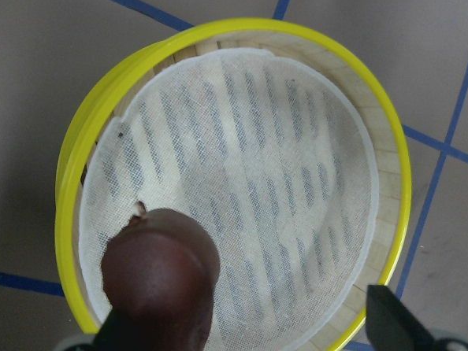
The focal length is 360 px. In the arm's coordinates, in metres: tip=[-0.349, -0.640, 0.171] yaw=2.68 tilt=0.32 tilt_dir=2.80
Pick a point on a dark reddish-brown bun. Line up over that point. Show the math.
Dark reddish-brown bun: at (160, 267)
Going straight down, the gripper lands at: (177, 216)
Error right in the image ≈ -0.044 m
Error up in the image ≈ 0.028 m, after correcting for the viewing angle (in raw pixels, the point is below the landing spot)
Image right, in the arm's axes = (cos(yaw), sin(yaw)) = (cos(2.68), sin(2.68)) = (-0.895, 0.445)
Image up, in the arm's axes = (-sin(yaw), cos(yaw)) = (-0.445, -0.895)
Move = error right * image right + error up * image up = -0.044 * (-0.895, 0.445) + 0.028 * (-0.445, -0.895) = (0.027, -0.045) m
New position = tip + move = (-0.349, -0.640) + (0.027, -0.045) = (-0.322, -0.685) m
Length of the move = sqrt(0.027^2 + (-0.045)^2) = 0.052 m
Lined up to begin with (within 0.02 m)? 0.052 >= 0.02, so no
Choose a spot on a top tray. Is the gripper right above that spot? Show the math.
Top tray: at (399, 157)
Going straight down, the gripper lands at: (177, 216)
Error right in the image ≈ 0.127 m
Error up in the image ≈ 0.055 m
Image right, in the arm's axes = (cos(yaw), sin(yaw)) = (cos(2.68), sin(2.68)) = (-0.895, 0.445)
Image up, in the arm's axes = (-sin(yaw), cos(yaw)) = (-0.445, -0.895)
Move = error right * image right + error up * image up = 0.127 * (-0.895, 0.445) + 0.055 * (-0.445, -0.895) = (-0.138, 0.007) m
New position = tip + move = (-0.349, -0.640) + (-0.138, 0.007) = (-0.487, -0.633) m
Length of the move = sqrt((-0.138)^2 + 0.007^2) = 0.138 m
Lined up (within 0.02 m)? 0.138 >= 0.02, so no
